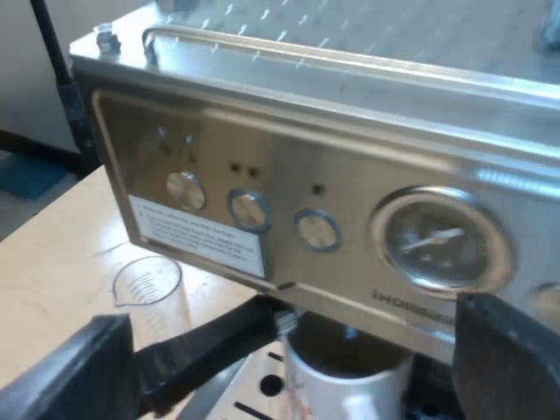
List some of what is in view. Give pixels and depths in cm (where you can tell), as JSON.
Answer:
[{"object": "mug", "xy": [346, 390], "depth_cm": 29.3}, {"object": "clear measuring glass", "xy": [150, 293]}, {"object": "panel", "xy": [305, 202], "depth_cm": 19.4}, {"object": "round gauge", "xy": [437, 241], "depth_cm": 18.0}, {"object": "wooden table", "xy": [52, 280], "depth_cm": 56.8}]

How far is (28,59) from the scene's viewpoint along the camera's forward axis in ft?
5.668

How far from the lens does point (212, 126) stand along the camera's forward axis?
0.193 m

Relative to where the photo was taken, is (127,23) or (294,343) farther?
(294,343)

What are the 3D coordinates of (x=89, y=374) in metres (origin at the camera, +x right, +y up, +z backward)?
(-0.031, -0.024, -0.085)

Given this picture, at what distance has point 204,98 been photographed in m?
0.188

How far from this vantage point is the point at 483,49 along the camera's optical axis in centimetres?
18.9

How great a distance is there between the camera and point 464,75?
16.4cm

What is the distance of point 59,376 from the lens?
0.259ft

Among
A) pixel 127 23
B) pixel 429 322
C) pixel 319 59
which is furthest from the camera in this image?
pixel 127 23

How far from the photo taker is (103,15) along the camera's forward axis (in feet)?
4.645

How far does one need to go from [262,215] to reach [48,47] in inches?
43.05

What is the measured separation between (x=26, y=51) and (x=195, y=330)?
5.708 feet

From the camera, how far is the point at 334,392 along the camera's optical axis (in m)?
0.296

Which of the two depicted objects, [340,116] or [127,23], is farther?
[127,23]

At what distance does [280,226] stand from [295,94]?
0.181ft

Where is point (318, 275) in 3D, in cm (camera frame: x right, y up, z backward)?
(1.2, -2.2, -21.5)

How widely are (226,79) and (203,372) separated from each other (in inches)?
5.52
